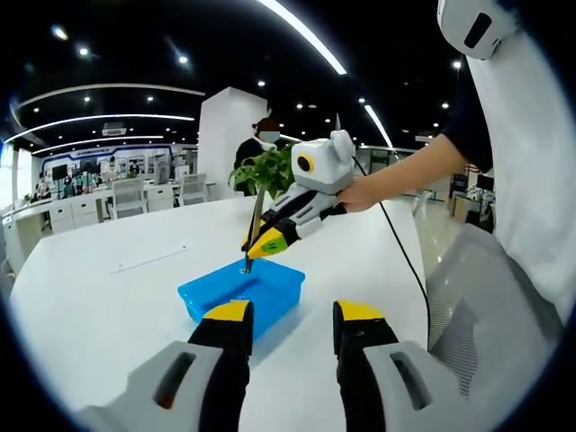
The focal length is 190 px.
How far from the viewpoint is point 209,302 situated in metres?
0.265

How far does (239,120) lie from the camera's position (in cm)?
312.5

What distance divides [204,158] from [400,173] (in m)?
3.764

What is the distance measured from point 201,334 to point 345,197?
241mm

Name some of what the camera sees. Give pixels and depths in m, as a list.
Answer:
- potted plant (266, 170): 0.755 m
- container (241, 292): 0.311 m

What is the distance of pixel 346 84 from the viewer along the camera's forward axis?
2.978 meters

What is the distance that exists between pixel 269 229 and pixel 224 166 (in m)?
3.158

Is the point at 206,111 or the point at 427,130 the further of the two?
the point at 427,130

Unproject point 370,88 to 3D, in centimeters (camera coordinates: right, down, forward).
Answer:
(161.1, -259.1, 298.9)

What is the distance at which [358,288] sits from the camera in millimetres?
334

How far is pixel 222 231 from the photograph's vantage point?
62.9 centimetres

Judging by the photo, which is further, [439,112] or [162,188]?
[439,112]

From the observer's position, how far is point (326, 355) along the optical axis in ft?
0.612

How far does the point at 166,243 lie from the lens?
19.18 inches

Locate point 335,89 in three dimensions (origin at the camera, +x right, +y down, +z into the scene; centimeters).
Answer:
(91.5, -262.8, 324.8)

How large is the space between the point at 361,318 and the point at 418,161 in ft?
0.902

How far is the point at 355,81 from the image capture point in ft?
9.291

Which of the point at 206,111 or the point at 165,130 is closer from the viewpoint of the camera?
the point at 206,111
